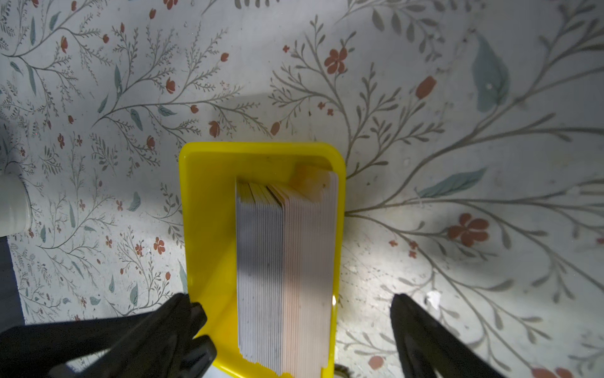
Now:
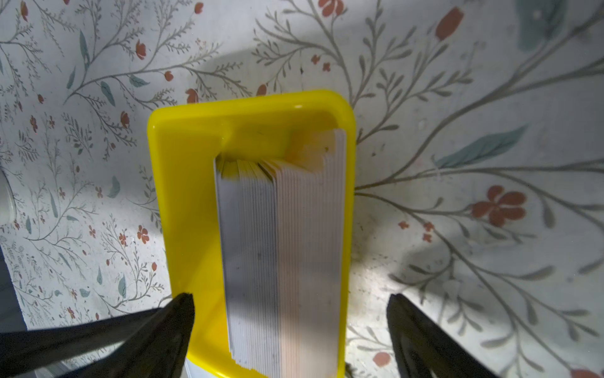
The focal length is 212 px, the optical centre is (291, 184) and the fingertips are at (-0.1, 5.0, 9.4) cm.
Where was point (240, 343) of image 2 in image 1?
[247, 340]
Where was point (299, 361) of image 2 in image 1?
[297, 354]
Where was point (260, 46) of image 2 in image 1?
[276, 91]
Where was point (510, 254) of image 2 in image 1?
[479, 270]
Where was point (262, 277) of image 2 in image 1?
[270, 284]
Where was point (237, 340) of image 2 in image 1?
[245, 337]
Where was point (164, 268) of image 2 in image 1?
[178, 277]
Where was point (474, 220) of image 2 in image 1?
[449, 241]
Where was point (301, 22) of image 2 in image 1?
[310, 76]
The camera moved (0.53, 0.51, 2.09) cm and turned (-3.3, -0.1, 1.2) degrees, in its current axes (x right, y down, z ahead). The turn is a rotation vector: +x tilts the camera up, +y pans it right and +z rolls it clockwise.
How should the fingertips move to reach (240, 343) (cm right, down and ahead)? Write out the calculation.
Same point in image 1: (247, 340)
Lens distortion: small
Corrected for the turn = (247, 340) rotated by (3.3, 0.1, -1.2) degrees = (252, 323)
Parallax in y = 323 - 343 = -20 px
Pixels from centre = 323 - 184 = 139 px
Depth = (focal length * move down - pixels from centre * move ahead) / parallax = (212 * 0.51 - 139 * 2.09) / (-20) = (108.12 - 290.51) / (-20) = -182.39 / (-20) = 9.1 cm
Right of the camera: about -2.2 cm
Down from the camera: about 6.4 cm
From the fingertips = (right, down, depth) - fingertips = (-2.2, 6.4, 9.1) - (-0.1, 5.0, 9.4) = (-2.1, 1.4, -0.3) cm
Between the fingers? maybe
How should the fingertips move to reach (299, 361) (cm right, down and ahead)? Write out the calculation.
Same point in image 1: (297, 354)
Lens distortion: small
Corrected for the turn = (297, 354) rotated by (3.3, 0.1, -1.2) degrees = (300, 335)
Parallax in y = 335 - 361 = -26 px
Pixels from centre = 335 - 184 = 151 px
Depth = (focal length * move down - pixels from centre * move ahead) / parallax = (212 * 0.51 - 151 * 2.09) / (-26) = (108.12 - 315.59) / (-26) = -207.47 / (-26) = 8.0 cm
Right of the camera: about 0.3 cm
Down from the camera: about 6.3 cm
From the fingertips = (right, down, depth) - fingertips = (0.3, 6.3, 8.0) - (-0.1, 5.0, 9.4) = (0.4, 1.3, -1.4) cm
Between the fingers? yes
